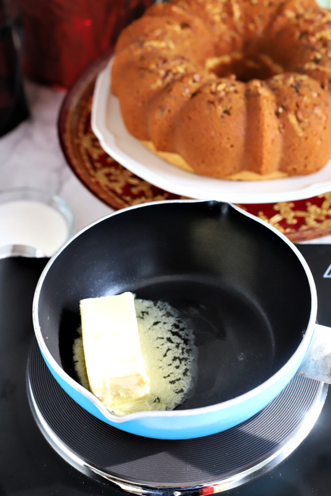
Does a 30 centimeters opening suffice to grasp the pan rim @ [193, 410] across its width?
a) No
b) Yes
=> b
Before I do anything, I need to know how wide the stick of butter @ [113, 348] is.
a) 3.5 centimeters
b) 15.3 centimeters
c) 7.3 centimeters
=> a
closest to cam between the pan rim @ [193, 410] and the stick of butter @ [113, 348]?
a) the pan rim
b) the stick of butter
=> a
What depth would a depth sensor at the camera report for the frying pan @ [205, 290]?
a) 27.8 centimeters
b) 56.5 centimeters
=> b
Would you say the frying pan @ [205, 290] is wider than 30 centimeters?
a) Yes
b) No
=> b
